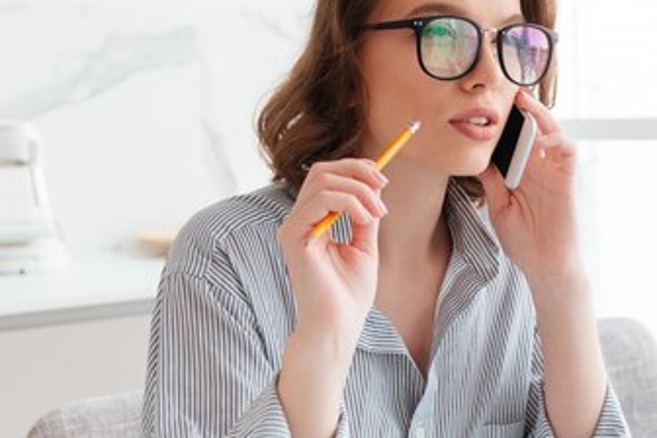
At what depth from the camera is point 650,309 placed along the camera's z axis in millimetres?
2784

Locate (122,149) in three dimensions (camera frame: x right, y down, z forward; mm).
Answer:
(-499, -167, 3060)

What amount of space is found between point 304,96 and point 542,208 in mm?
305

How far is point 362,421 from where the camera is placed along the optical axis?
4.13ft

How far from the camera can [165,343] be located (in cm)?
117

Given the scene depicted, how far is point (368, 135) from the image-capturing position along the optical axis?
1418 mm

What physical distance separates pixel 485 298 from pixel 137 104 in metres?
1.87

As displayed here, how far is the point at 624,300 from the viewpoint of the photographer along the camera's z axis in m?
2.87

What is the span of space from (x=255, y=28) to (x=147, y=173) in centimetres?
48

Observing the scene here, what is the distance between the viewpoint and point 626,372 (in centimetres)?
177

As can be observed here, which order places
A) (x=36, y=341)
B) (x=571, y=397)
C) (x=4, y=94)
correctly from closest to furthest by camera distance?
(x=571, y=397)
(x=36, y=341)
(x=4, y=94)

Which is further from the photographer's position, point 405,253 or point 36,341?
point 36,341

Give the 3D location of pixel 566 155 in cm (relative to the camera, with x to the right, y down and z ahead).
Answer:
(26, -7, 135)

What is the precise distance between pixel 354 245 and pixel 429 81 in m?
0.22

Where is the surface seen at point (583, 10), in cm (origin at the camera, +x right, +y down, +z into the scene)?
(59, -49, 288)

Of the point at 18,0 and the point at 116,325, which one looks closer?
the point at 116,325

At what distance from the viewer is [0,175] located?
279 centimetres

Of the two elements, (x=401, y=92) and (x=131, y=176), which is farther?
(x=131, y=176)

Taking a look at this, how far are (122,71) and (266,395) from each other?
6.93ft

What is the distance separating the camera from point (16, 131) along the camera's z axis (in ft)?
8.94

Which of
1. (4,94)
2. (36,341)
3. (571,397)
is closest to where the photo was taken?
(571,397)

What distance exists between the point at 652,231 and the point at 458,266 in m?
1.48

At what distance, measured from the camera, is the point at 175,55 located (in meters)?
3.13
